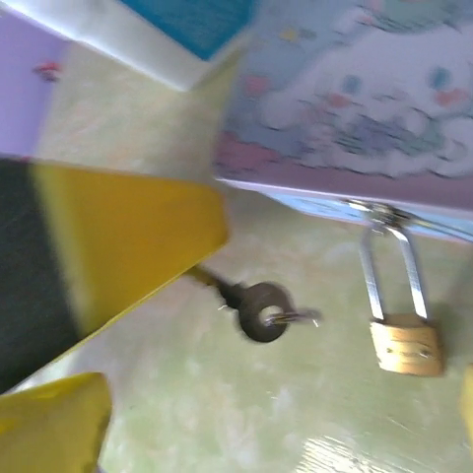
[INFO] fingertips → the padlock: 98 mm
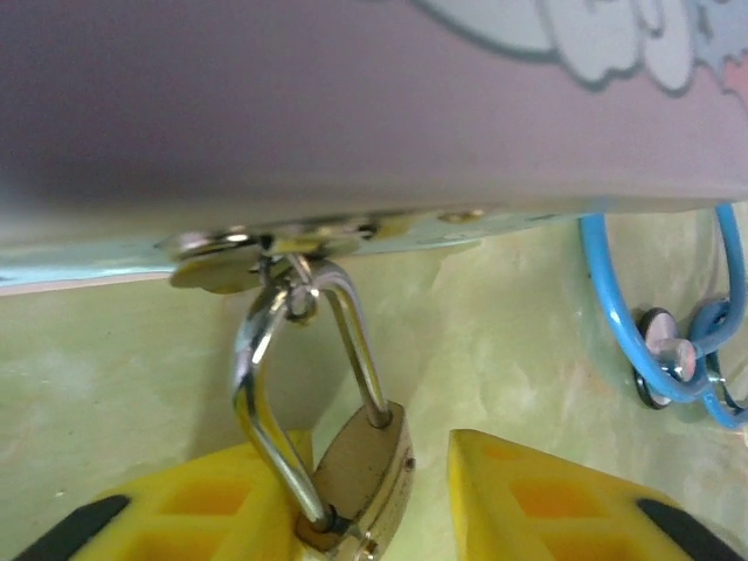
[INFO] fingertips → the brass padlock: 18 mm
